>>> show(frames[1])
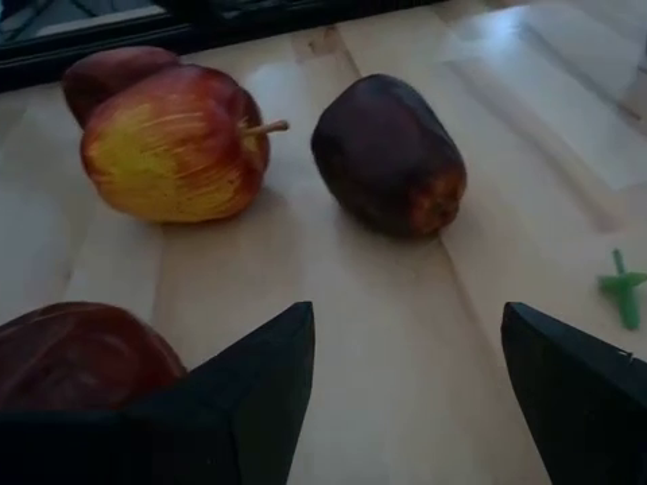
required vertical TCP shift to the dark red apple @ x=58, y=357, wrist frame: 0.6cm down
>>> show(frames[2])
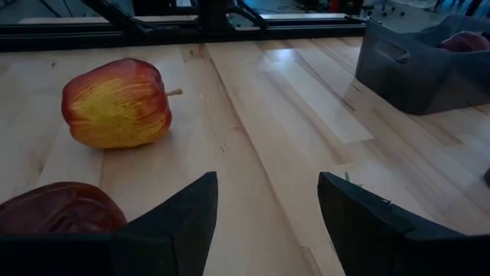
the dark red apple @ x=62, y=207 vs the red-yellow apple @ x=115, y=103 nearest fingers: The dark red apple
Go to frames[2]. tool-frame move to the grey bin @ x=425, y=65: 18.5cm to the right, 3.7cm up and 18.9cm forward
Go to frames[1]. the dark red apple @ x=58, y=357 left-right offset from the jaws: 8.5cm to the left
